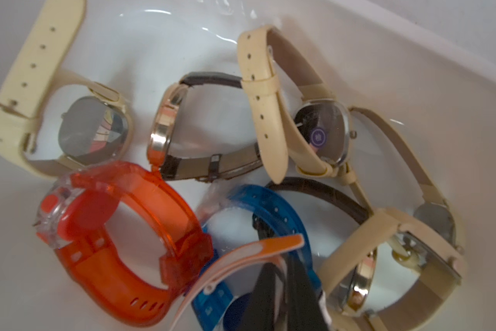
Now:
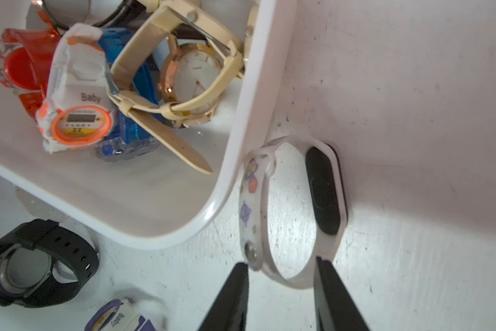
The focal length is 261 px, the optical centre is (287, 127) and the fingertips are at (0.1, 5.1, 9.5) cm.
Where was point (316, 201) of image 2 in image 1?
out of view
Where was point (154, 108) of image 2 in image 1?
out of view
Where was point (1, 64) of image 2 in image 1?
[60, 214]
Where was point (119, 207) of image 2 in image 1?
out of view
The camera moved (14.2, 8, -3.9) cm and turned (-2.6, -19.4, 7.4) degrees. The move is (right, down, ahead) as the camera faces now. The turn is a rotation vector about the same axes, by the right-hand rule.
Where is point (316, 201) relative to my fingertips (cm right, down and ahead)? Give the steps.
Match in image 1: out of view, so can't triangulate
Estimated depth ≈ 14.4 cm
Right of the camera ≈ 1.6 cm
Down from the camera ≈ 3.8 cm
Offset = (right, down, depth) - fingertips = (1.6, 3.8, 14.4) - (0.1, 5.1, 9.5) = (1.5, -1.3, 4.9) cm
Between the fingers? no
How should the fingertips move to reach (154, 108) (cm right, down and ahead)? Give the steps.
Match in image 1: out of view, so can't triangulate
Estimated depth ≈ 12.9 cm
Right of the camera = (x - centre x) · depth / focal length = (154 - 287) · 12.9 / 261 = -6.6 cm
Down from the camera = (y - centre y) · depth / focal length = (108 - 127) · 12.9 / 261 = -0.9 cm
Offset = (right, down, depth) - fingertips = (-6.6, -0.9, 12.9) - (0.1, 5.1, 9.5) = (-6.7, -6.0, 3.4) cm
Between the fingers? no
